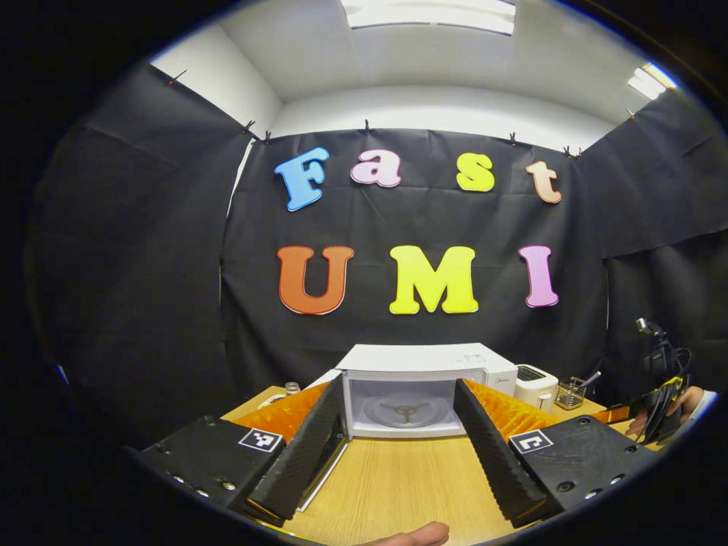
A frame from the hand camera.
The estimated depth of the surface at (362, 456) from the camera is 396 mm.
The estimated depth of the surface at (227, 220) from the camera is 927 mm.
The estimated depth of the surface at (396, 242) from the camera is 950 mm.
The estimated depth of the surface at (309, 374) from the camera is 864 mm.
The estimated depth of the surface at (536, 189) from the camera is 877 mm.
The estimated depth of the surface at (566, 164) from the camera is 856 mm.
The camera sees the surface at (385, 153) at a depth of 1016 mm.
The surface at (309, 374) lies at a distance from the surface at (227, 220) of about 801 mm.
